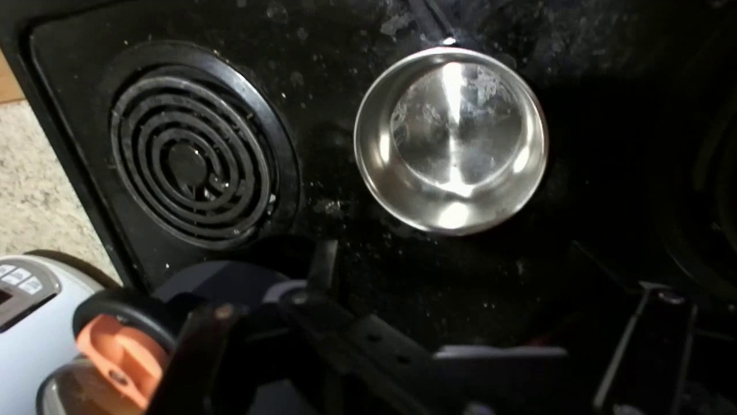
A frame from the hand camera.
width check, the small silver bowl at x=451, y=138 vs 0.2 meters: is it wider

No.

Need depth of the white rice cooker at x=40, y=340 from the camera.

44.2 centimeters.

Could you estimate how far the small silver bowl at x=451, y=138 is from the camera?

28.3 centimeters.

